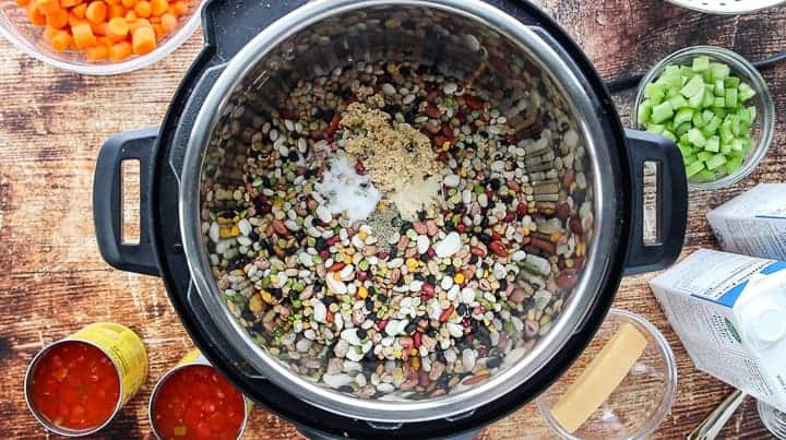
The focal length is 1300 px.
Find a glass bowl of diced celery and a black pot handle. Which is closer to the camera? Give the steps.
Glass bowl of diced celery: pixel (709, 113), depth ≈ 98.4 cm
Black pot handle: pixel (664, 205), depth ≈ 88.2 cm
Depths: 88.2 < 98.4
Closer to the camera: black pot handle
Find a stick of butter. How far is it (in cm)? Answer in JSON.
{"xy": [599, 378], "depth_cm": 98.5}
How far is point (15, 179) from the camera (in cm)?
100.2
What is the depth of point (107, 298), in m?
1.005
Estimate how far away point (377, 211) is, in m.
0.983
